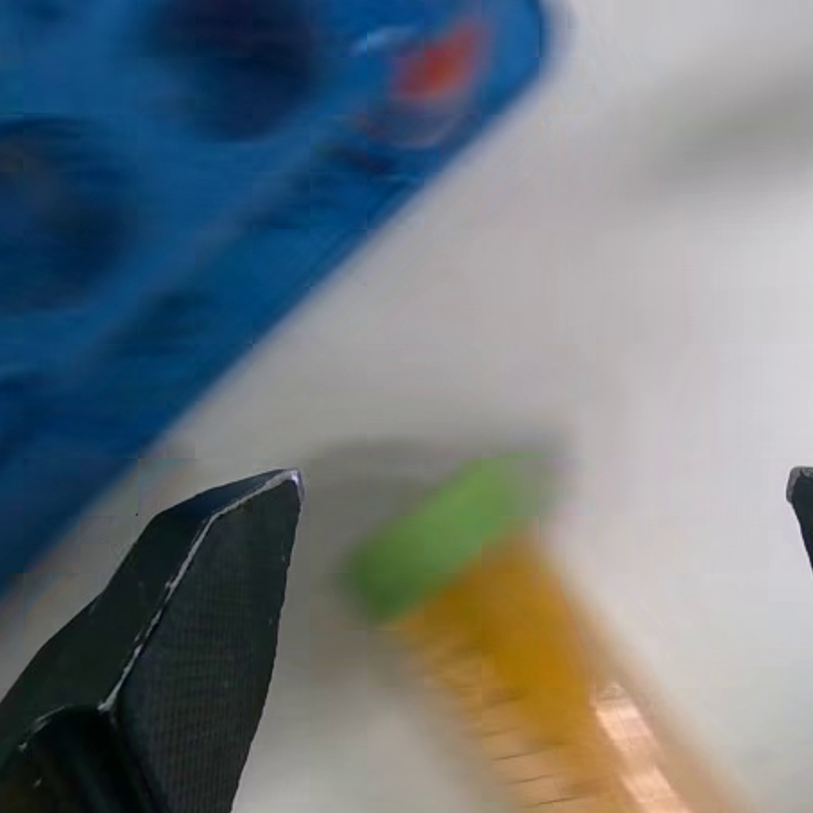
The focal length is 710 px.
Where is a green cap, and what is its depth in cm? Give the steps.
Pixel: (448, 527)
Edges: (420, 505), (466, 567)
Apparent size = sqrt((466 - 420)**2 + (567 - 505)**2) = 77 px
True size ~ 1.2 cm
Distance from the camera = focal length * true size / apparent size = 710 * 1.2 / 77 = 11.1 cm
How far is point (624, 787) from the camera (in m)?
0.128
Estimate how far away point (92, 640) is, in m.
0.061
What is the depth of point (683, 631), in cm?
13.5
